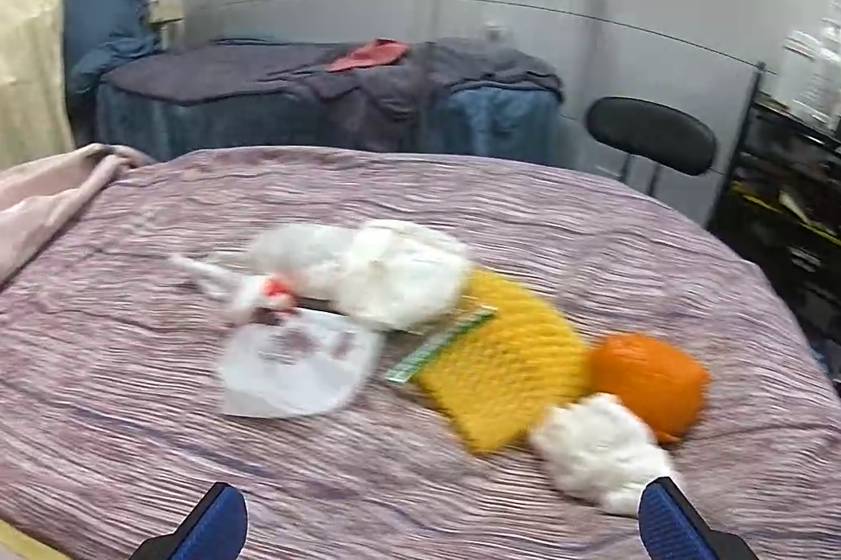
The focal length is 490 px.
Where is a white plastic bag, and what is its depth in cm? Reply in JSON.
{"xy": [392, 273], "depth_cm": 25.8}
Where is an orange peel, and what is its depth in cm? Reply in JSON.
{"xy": [648, 382], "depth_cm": 23.7}
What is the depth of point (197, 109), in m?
0.99
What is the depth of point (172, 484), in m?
0.18
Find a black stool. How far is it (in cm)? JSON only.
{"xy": [652, 137], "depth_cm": 92.2}
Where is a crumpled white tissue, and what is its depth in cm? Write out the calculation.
Position in the image: (600, 454)
Edges: (557, 490), (644, 422)
Size in pixels = sqrt((644 - 557)^2 + (490 - 422)^2) = 110 px
True size ≈ 5.4 cm
Depth = focal length * true size / size in pixels = 490 * 5.4 / 110 = 24.1 cm
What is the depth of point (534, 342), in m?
0.27
